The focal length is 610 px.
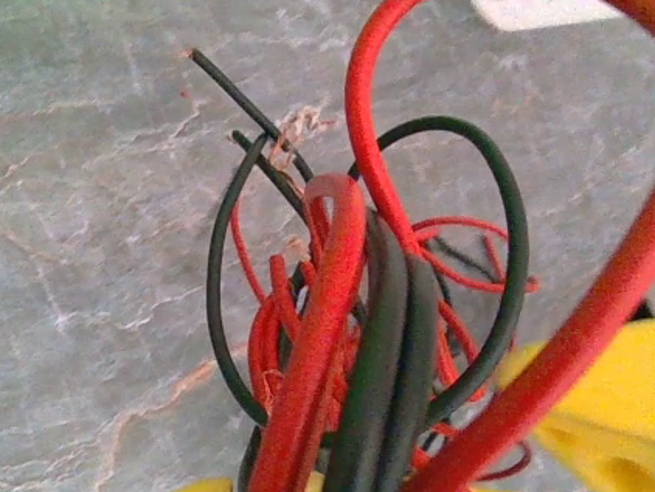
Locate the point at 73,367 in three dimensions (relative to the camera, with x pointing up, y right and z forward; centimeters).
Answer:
(-4.2, -8.7, 20.0)

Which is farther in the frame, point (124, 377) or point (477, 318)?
point (477, 318)

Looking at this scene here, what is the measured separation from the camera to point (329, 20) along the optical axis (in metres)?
0.29

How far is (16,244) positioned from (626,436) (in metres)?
0.18

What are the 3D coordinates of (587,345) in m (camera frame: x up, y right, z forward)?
(-0.010, 0.025, 0.061)

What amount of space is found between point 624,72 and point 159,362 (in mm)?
386

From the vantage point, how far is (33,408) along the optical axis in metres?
0.19

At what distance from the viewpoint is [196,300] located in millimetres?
231

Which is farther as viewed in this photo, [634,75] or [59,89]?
[634,75]

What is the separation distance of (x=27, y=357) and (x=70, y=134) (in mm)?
79

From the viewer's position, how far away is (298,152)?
0.882 ft

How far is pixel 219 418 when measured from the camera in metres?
0.23

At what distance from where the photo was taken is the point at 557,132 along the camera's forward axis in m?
0.39

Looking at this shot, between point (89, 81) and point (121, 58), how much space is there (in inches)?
0.65

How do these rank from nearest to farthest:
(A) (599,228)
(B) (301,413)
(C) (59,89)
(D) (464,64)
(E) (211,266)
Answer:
(B) (301,413) < (C) (59,89) < (E) (211,266) < (D) (464,64) < (A) (599,228)

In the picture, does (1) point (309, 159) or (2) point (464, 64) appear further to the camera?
(2) point (464, 64)

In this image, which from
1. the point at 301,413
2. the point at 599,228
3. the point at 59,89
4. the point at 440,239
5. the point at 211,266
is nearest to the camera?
the point at 301,413

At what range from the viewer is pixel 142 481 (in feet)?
0.69

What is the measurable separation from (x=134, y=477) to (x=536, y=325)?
0.24 metres

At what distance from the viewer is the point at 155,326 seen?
220mm

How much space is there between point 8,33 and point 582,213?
335 millimetres

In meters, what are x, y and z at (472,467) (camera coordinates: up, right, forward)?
(-0.023, 0.015, 0.063)

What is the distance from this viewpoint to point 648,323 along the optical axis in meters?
0.13
